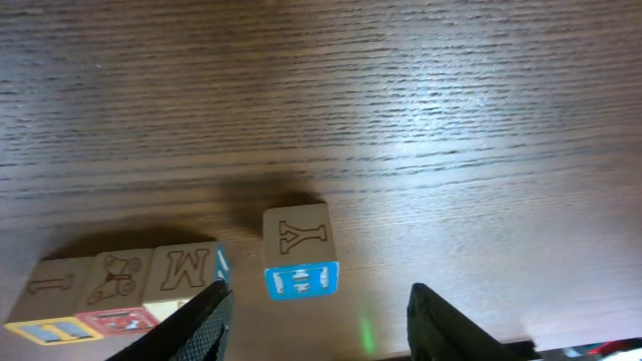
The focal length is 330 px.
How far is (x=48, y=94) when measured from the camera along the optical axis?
9.9 cm

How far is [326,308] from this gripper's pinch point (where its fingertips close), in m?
0.160

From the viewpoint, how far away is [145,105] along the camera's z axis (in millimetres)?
106

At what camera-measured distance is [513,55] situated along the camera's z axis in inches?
4.26

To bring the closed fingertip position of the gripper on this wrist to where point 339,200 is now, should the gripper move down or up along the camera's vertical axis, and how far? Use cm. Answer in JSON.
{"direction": "up", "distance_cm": 2.5}

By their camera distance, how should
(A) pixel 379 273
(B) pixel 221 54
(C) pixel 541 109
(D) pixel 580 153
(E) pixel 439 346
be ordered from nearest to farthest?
(E) pixel 439 346, (B) pixel 221 54, (C) pixel 541 109, (D) pixel 580 153, (A) pixel 379 273

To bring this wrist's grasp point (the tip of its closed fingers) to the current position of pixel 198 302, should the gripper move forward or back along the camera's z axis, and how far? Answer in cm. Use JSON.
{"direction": "back", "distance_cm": 1.8}

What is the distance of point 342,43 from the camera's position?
99 millimetres

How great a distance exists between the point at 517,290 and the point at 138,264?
27.3cm

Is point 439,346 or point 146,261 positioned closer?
point 439,346

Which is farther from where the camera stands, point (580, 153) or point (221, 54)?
point (580, 153)

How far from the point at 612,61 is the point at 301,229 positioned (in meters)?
0.131

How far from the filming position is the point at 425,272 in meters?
0.217

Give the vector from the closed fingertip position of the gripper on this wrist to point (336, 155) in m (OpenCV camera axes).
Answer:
(0.008, -0.044, 0.037)

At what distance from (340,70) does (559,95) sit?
0.087 metres

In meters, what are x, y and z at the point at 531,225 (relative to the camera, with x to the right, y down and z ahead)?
(0.125, 0.027, 0.189)

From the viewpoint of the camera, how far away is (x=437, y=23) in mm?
98

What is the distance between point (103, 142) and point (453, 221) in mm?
166

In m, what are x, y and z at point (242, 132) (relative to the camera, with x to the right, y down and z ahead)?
(-0.028, -0.017, 0.118)

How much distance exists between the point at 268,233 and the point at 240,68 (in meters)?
0.069

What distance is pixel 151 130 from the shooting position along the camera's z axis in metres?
0.113

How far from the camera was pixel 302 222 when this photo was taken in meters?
0.142

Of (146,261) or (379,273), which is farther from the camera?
(379,273)

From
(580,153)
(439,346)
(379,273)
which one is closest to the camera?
(439,346)

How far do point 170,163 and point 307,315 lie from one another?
172 millimetres

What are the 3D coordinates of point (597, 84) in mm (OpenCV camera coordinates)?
(105, -36, 121)

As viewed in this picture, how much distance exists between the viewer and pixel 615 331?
0.387m
